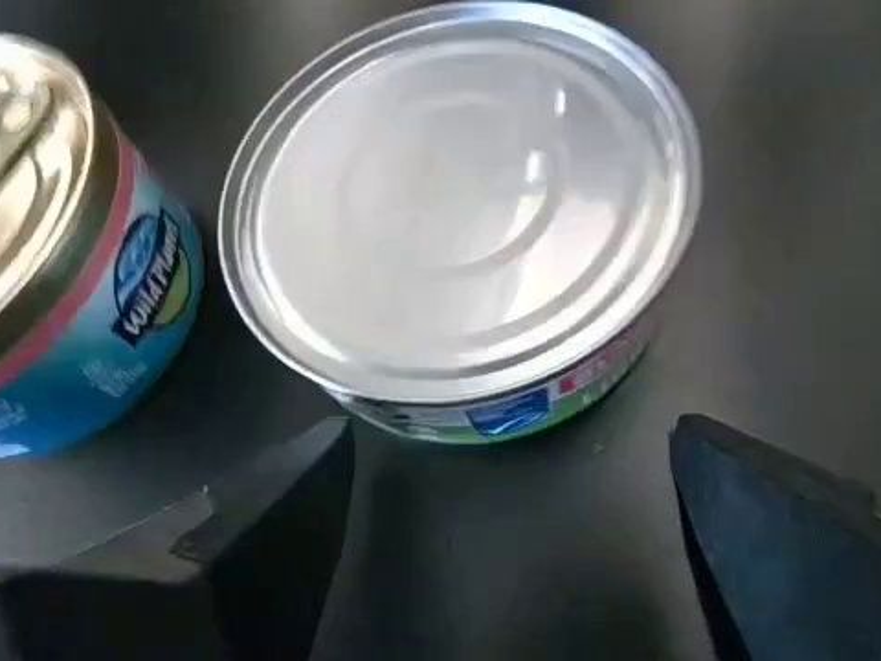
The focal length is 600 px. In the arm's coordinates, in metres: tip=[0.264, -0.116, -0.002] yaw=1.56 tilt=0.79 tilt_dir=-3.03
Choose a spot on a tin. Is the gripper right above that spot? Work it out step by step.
Tin: pixel (37, 246)
Where the gripper would land: (519, 440)
Gap right in the picture: about -0.079 m
Gap up in the picture: about 0.027 m
Picture right, in the arm's axes = (cos(yaw), sin(yaw)) = (cos(1.56), sin(1.56)) = (0.011, 1.000)
Picture up, in the arm's axes = (-sin(yaw), cos(yaw)) = (-1.000, 0.011)
Move = gap right * picture right + gap up * picture up = -0.079 * (0.011, 1.000) + 0.027 * (-1.000, 0.011) = (-0.028, -0.079) m
New position = tip + move = (0.264, -0.116) + (-0.028, -0.079) = (0.236, -0.195) m
Distance to move = sqrt((-0.028)^2 + (-0.079)^2) = 0.084 m
Lined up (within 0.02 m)? 0.084 >= 0.02, so no
